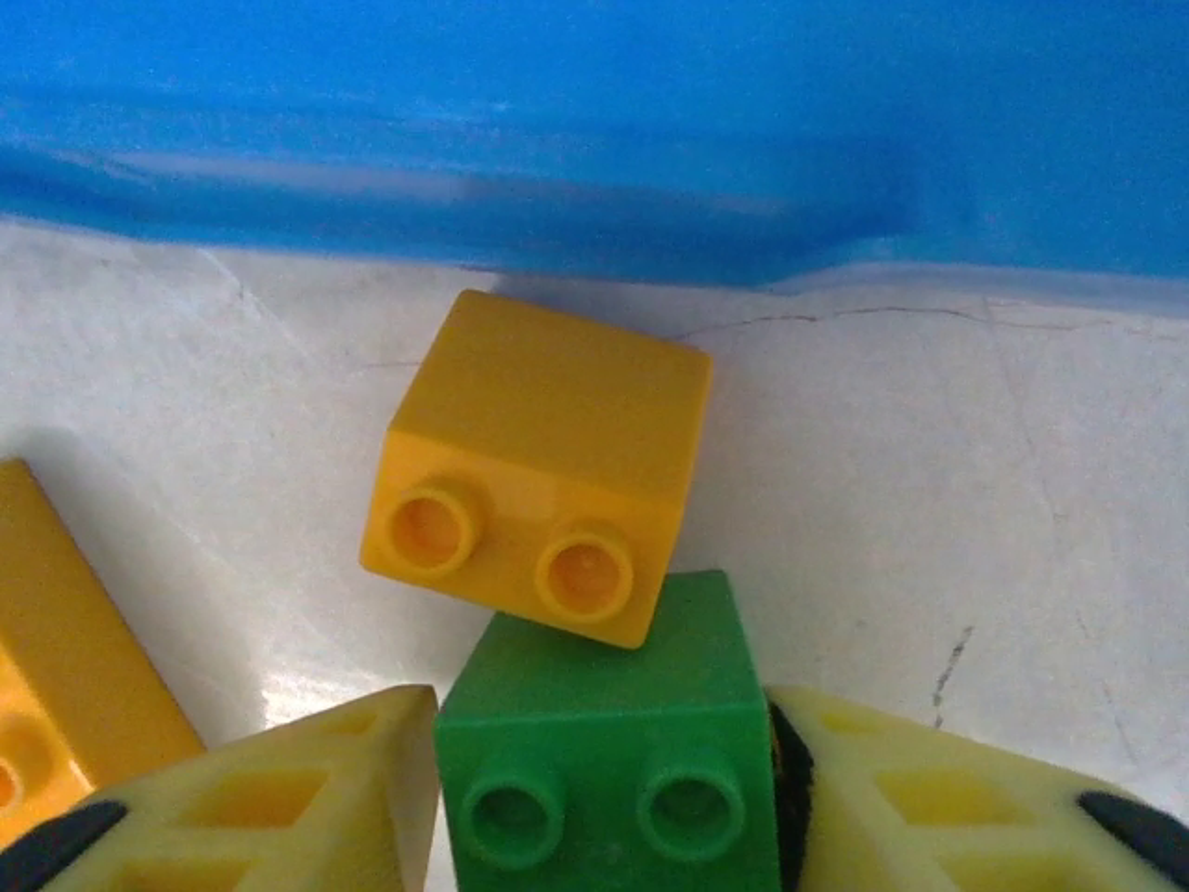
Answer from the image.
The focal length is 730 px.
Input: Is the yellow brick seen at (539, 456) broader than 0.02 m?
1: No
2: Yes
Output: 2: Yes
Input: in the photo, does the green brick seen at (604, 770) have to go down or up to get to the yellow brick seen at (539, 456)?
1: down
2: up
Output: 2: up
